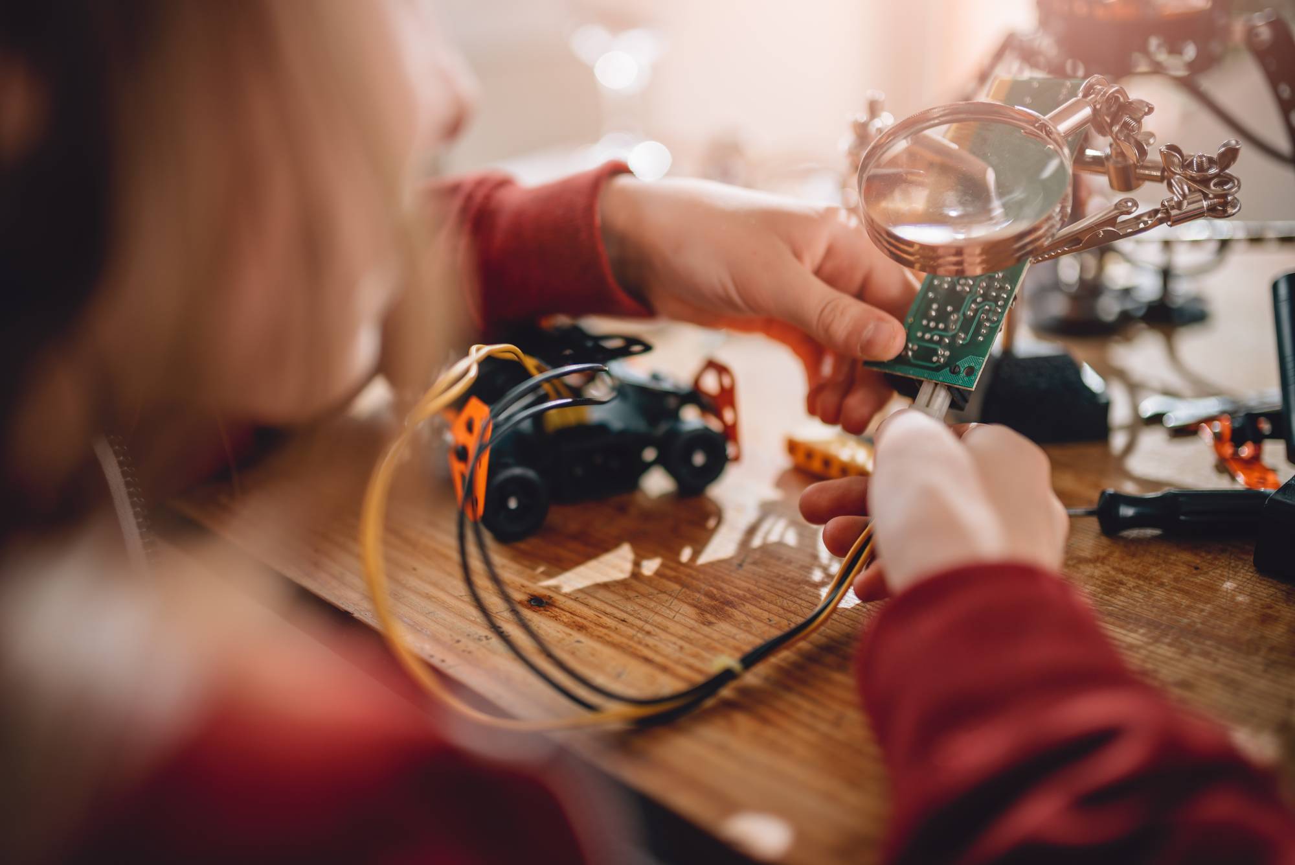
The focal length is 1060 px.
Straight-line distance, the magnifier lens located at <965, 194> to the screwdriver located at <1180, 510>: 15.1 centimetres.
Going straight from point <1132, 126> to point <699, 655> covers 22.6 centimetres.
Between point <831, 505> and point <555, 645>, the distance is 11.0 centimetres.
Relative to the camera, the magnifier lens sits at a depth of 33.8 centimetres.
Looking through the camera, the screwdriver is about 39.0 centimetres away.
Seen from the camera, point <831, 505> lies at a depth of 38.1 centimetres.
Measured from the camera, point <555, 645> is 35.3 centimetres away.
